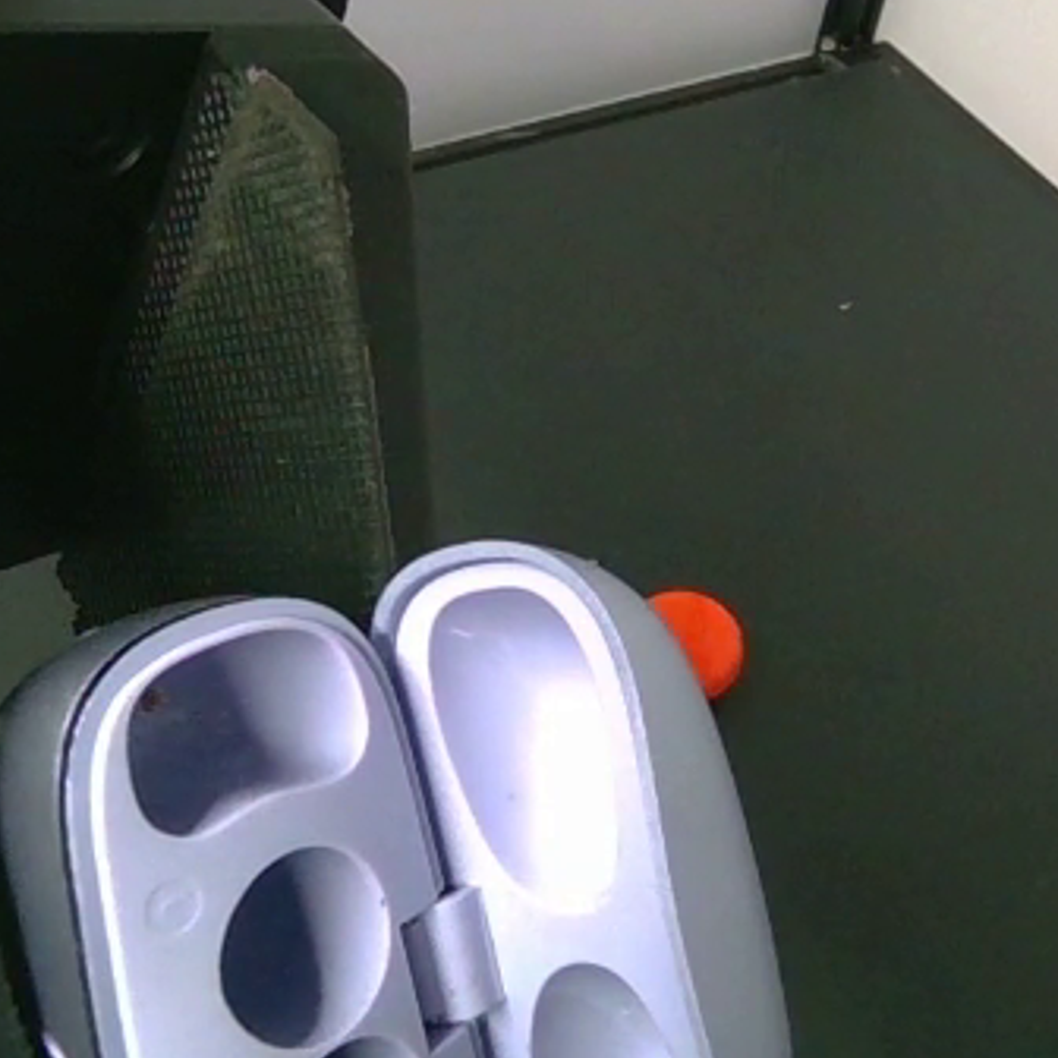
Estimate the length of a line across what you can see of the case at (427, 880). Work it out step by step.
True size: about 5.1 cm
Edges: (22, 970), (739, 812)
Size in pixels = sqrt((739 - 22)^2 + (970 - 812)^2) = 734 px
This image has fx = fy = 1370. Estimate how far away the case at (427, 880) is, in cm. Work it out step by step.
Distance from the camera = focal length * true size / size in pixels = 1370 * 5.1 / 734 = 9.5 cm
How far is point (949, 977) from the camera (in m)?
0.495
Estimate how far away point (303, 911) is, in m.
0.101
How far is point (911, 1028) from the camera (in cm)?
48.0
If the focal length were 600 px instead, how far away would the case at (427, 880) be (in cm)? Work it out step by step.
Distance from the camera = focal length * true size / size in pixels = 600 * 5.1 / 734 = 4.2 cm
